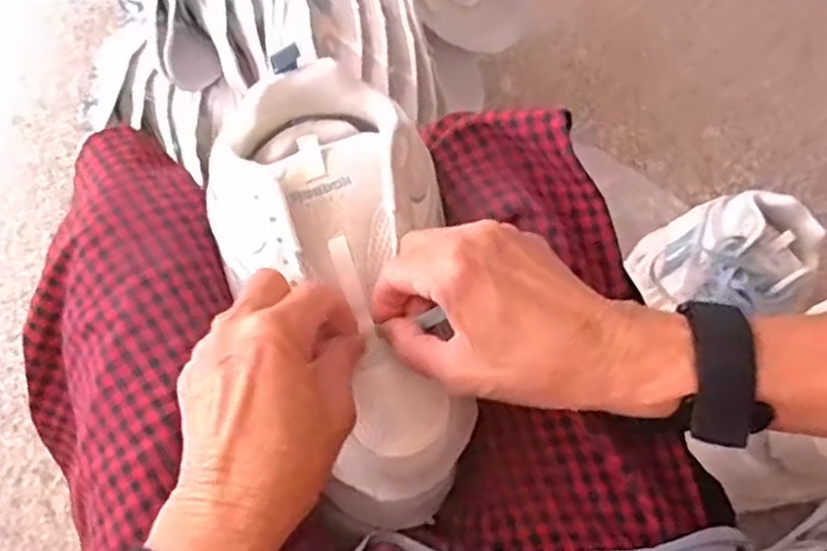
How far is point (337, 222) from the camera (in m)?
0.374
